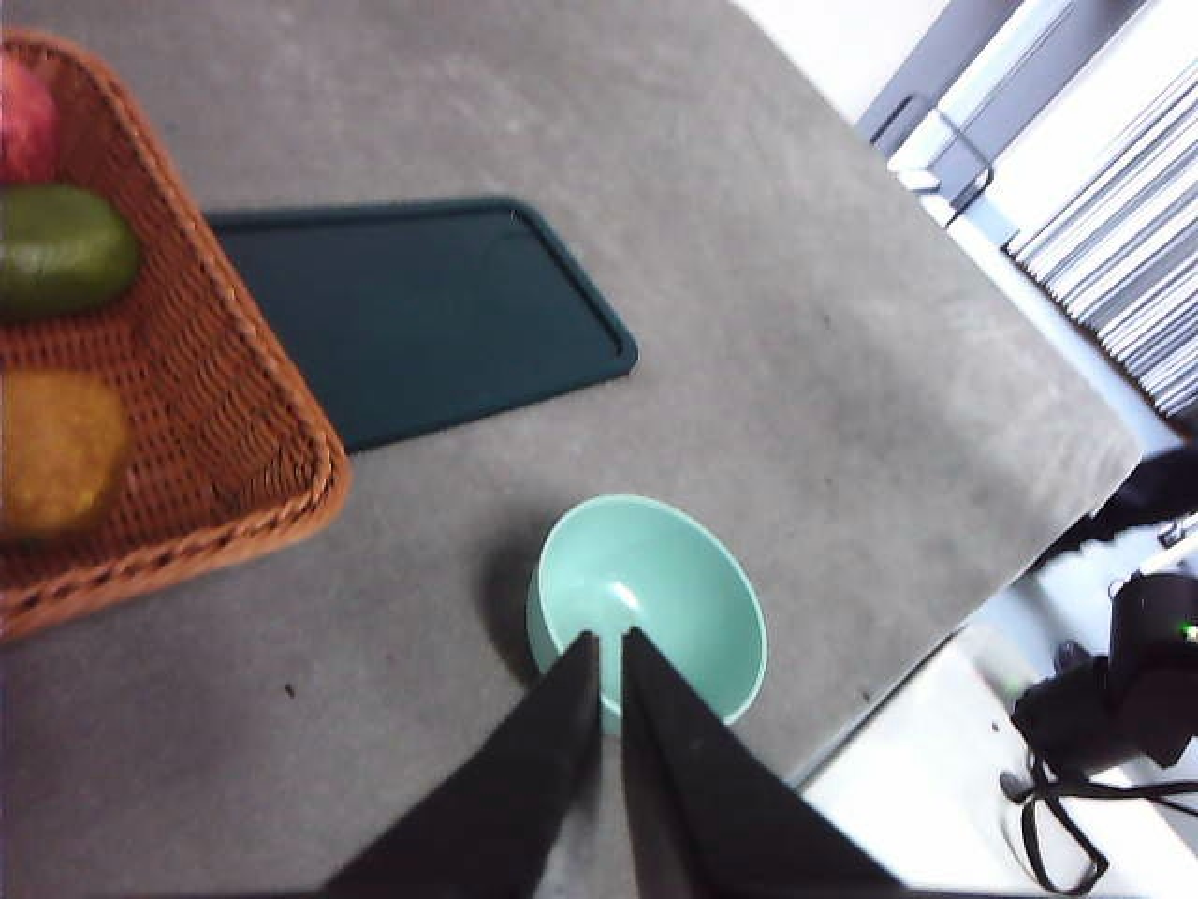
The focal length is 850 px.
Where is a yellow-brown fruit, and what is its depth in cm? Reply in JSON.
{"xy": [55, 450], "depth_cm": 30.2}
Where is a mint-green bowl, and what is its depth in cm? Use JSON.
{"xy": [656, 579], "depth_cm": 44.6}
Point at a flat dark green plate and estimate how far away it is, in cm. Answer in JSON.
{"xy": [422, 309], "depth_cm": 50.4}
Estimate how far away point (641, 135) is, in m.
0.78
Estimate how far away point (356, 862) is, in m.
0.07
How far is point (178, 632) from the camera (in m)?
0.34
